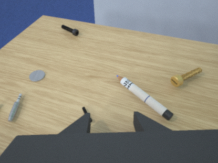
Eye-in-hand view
| sensor-to-bolt at pixel column 179, row 79 distance (millimeters) | 207 |
| which farther the pen at pixel column 146, row 98 vs the coin at pixel column 36, row 75 | coin |
| camera range to the plug at pixel column 15, row 109 (millimeters) | 185 |
| the point at column 206, row 48 camera depth (millimeters) | 274 |
| depth reading for the point at column 24, row 13 (millimeters) | 2358 |
| viewer distance to the point at column 194, row 71 (millimeters) | 221 |
